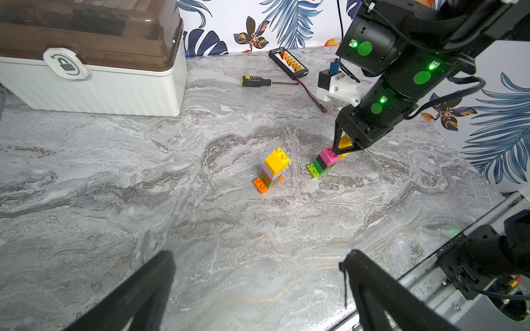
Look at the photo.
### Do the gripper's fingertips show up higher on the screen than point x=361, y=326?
Yes.

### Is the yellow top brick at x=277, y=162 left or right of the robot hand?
It's right for the yellow top brick at x=277, y=162.

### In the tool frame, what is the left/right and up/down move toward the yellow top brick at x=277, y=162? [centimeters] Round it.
Go 3 cm right and 7 cm down.

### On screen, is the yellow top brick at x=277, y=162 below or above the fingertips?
The yellow top brick at x=277, y=162 appears above the fingertips in the picture.

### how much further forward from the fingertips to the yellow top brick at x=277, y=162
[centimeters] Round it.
The yellow top brick at x=277, y=162: 24 cm.

